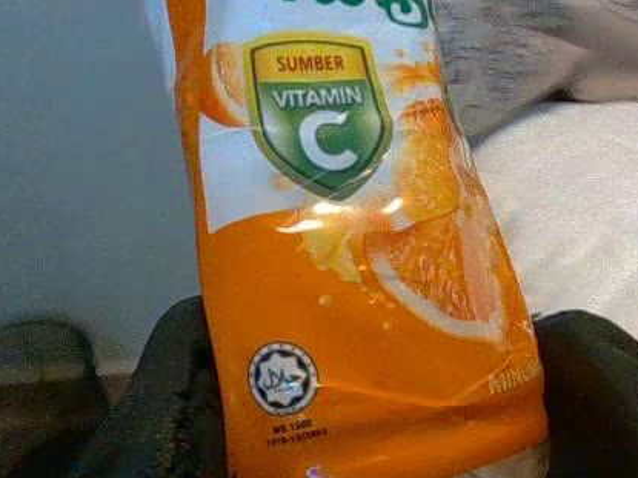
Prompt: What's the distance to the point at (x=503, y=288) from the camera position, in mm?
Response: ~83 mm

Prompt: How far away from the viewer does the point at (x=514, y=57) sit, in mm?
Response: ~667 mm

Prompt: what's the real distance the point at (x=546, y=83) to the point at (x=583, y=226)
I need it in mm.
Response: ~195 mm

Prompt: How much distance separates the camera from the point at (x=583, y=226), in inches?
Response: ~22 in

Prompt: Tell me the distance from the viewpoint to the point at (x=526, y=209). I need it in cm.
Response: ~59 cm

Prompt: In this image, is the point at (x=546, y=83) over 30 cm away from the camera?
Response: yes

